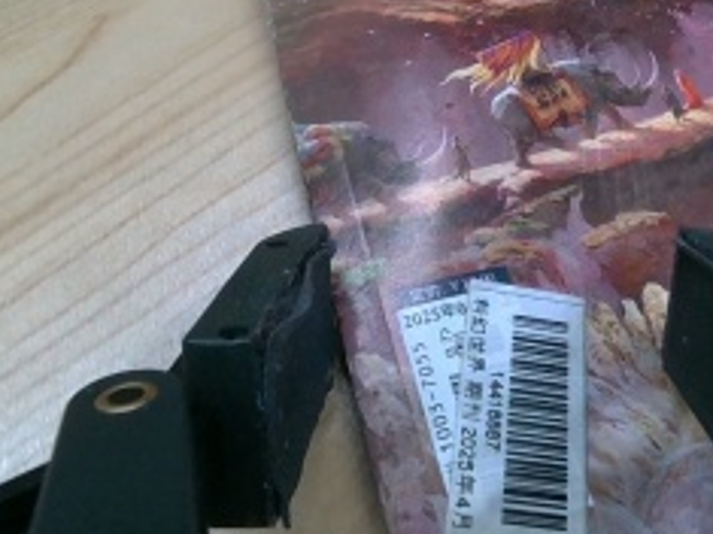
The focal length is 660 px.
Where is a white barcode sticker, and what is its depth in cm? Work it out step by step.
Pixel: (520, 490)
Opposite edges: (460, 415), (584, 423)
Size in pixels = √((584 - 460)² + (423 - 415)²) = 124 px
True size ≈ 1.7 cm
Depth = focal length · true size / size in pixels = 660 · 1.7 / 124 = 9.0 cm
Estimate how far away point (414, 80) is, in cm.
11.8
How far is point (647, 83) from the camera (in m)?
0.13
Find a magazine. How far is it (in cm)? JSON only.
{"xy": [605, 59], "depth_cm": 12.9}
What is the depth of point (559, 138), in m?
0.11
